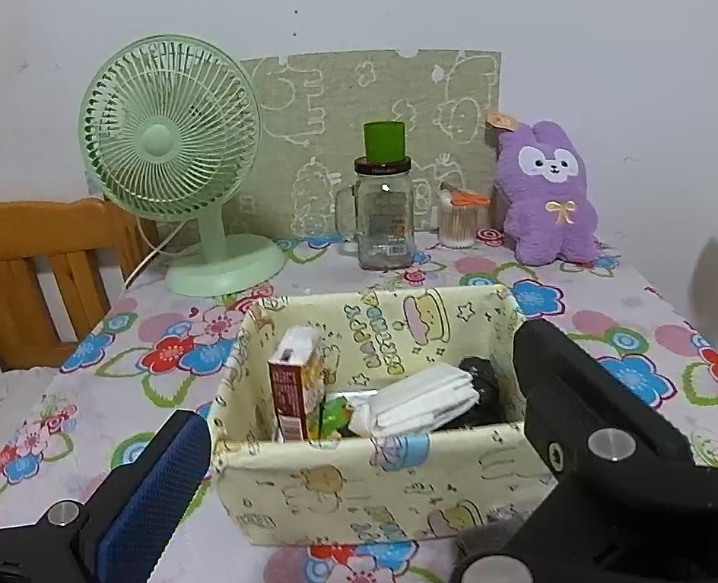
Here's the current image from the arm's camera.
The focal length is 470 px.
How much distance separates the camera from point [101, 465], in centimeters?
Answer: About 32.3 centimeters.
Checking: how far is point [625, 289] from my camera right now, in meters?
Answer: Roughly 0.515 meters.
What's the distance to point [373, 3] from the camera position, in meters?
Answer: Approximately 0.575 meters.
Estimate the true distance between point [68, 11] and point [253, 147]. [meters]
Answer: About 0.473 meters apart.
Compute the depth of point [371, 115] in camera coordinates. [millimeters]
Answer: The camera is 654 millimeters from point [371, 115].
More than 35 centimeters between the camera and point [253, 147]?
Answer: Yep
